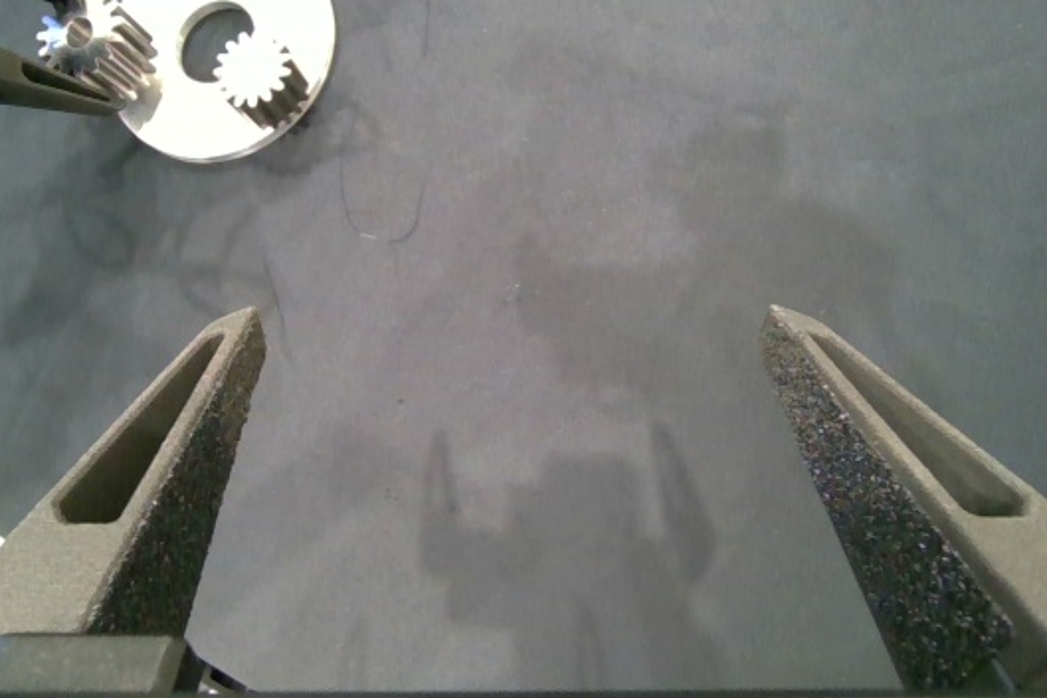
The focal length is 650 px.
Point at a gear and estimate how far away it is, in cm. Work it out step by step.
Location: (260, 80)
Edge pixels: (232, 103), (289, 55)
Size in the image = sqrt((289 - 232)^2 + (103 - 55)^2) = 75 px
Actual size: about 3.7 cm
Distance = focal length * actual size / size in the image = 650 * 3.7 / 75 = 32.1 cm
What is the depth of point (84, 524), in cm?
7.6
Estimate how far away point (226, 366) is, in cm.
10.4
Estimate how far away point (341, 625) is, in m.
0.306
